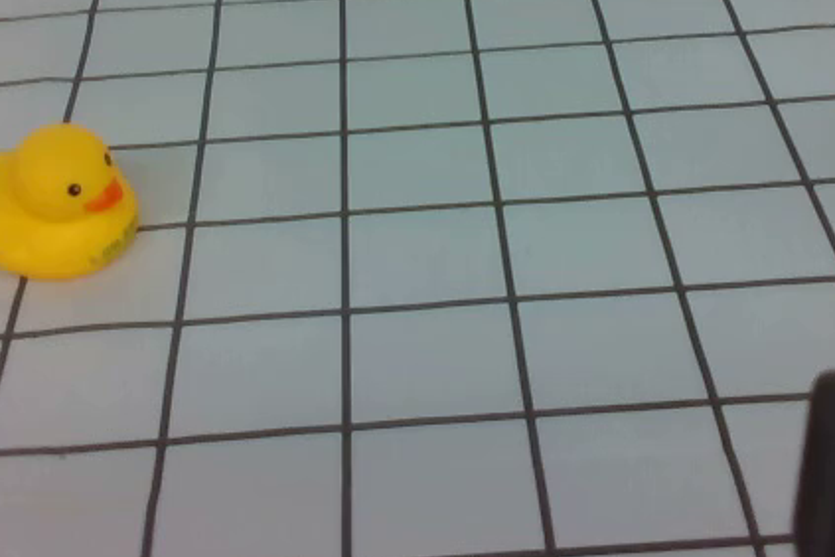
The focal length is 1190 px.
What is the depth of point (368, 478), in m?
0.28
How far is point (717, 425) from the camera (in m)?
0.29
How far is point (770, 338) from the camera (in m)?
0.31
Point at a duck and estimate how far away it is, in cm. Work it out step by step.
Location: (56, 204)
Opposite edges: (16, 148), (87, 273)
Size in pixels = sqrt((87 - 16)^2 + (273 - 148)^2) = 144 px
Real size: about 3.9 cm
Depth = focal length * real size / size in pixels = 1190 * 3.9 / 144 = 32.2 cm
